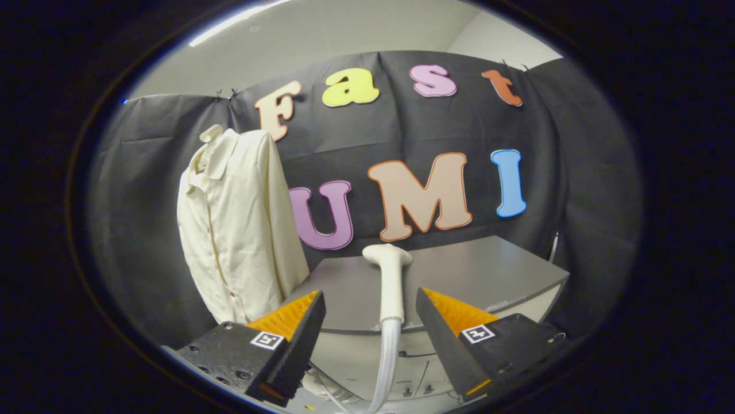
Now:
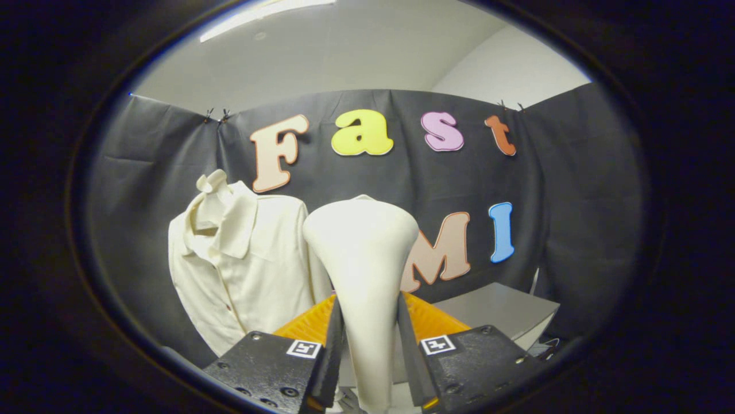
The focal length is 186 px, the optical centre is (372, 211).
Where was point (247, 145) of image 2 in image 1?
[252, 112]
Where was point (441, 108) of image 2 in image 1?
[432, 62]
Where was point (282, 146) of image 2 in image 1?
[280, 107]
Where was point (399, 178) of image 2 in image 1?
[385, 120]
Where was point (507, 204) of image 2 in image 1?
[514, 152]
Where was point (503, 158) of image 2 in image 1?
[507, 107]
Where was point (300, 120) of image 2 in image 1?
[294, 85]
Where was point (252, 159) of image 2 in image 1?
[257, 122]
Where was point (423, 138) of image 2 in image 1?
[412, 87]
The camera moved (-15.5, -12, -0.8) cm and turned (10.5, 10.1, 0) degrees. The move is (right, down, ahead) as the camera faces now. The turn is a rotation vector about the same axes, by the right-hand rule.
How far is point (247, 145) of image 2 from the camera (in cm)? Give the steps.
Match in image 1: (252, 112)
Lens distortion: too large to triangulate
Estimated depth ≈ 62.9 cm
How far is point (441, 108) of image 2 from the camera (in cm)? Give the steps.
Match in image 1: (432, 62)
Lens distortion: too large to triangulate
Estimated depth ≈ 68.5 cm
